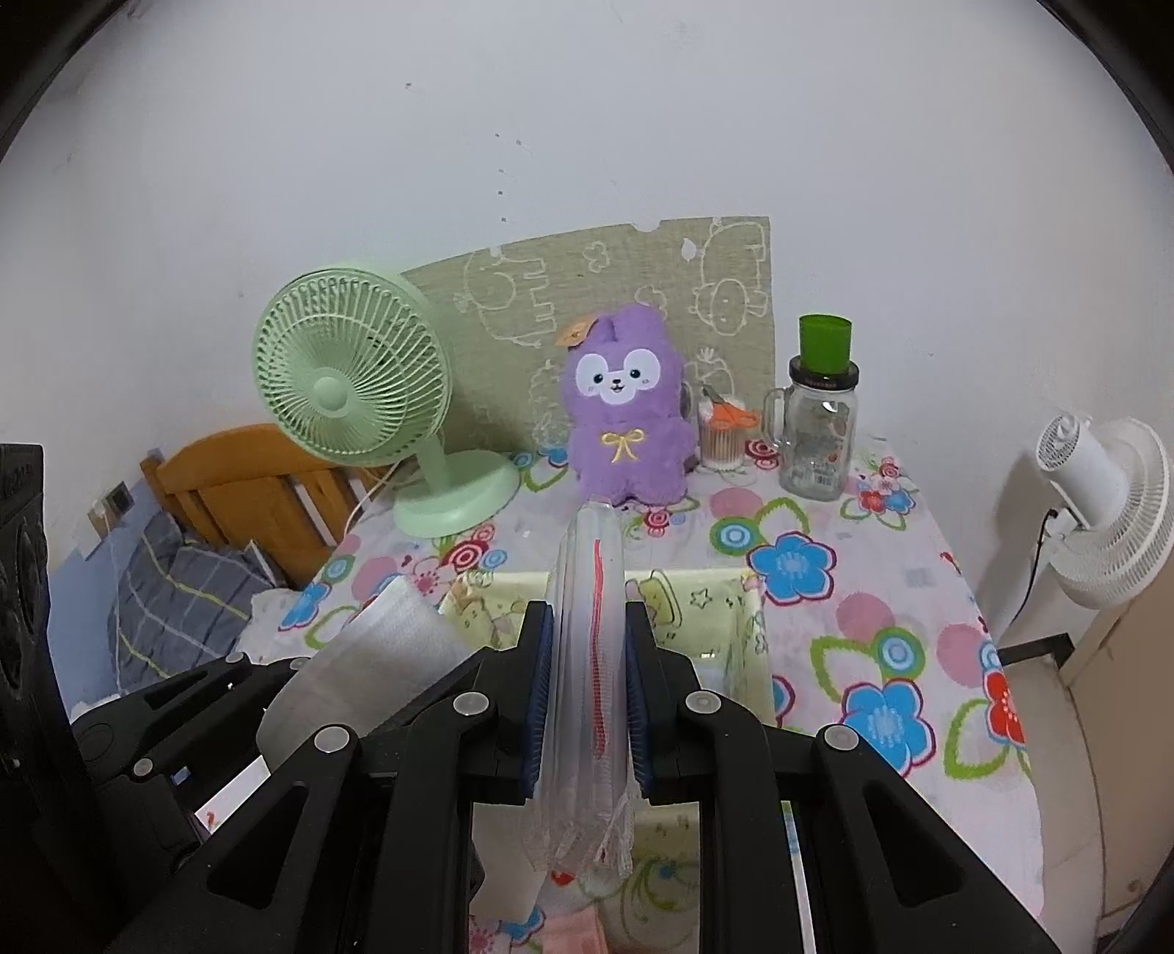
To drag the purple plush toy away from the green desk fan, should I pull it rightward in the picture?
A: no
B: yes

B: yes

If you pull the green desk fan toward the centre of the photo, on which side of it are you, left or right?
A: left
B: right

B: right

